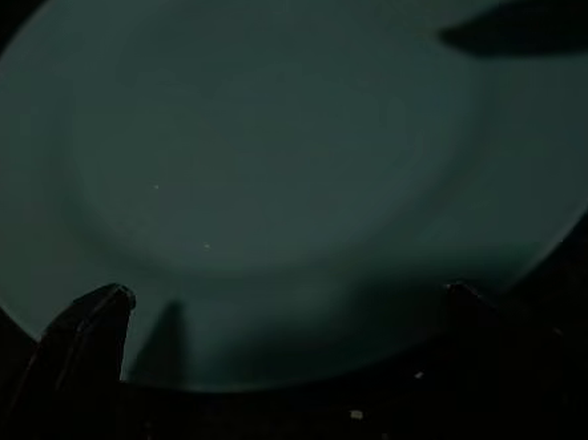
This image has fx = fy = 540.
The spot at (318,348) sits 4.6 in from the camera.
Along the camera's viewing axis, the spot at (31,125) is 7.9 in out.
The spot at (32,327) has a depth from the camera of 5.3 in.
In the depth comparison of the spot at (83,71) and the spot at (88,173), the closer one is the spot at (88,173).
Looking through the camera, the spot at (176,196) is about 6.8 in away.
